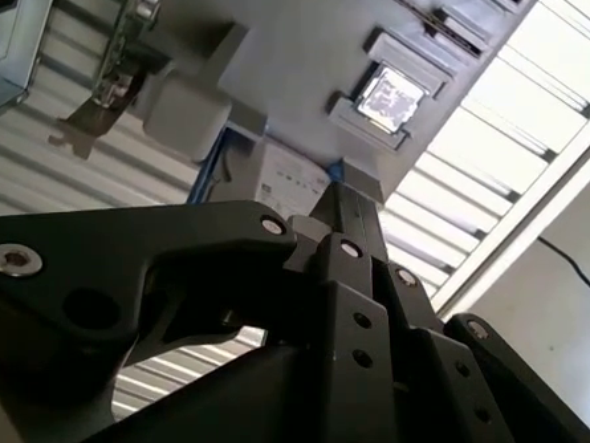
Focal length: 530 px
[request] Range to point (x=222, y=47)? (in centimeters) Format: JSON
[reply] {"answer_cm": 27.7}
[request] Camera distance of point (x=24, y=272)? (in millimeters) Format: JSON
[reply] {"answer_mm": 69}
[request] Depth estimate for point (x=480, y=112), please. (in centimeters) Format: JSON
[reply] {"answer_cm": 35.6}
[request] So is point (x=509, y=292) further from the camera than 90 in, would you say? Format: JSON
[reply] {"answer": false}
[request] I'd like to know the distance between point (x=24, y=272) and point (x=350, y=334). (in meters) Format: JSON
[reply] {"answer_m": 0.048}
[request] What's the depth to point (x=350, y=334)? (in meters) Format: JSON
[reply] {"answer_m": 0.085}
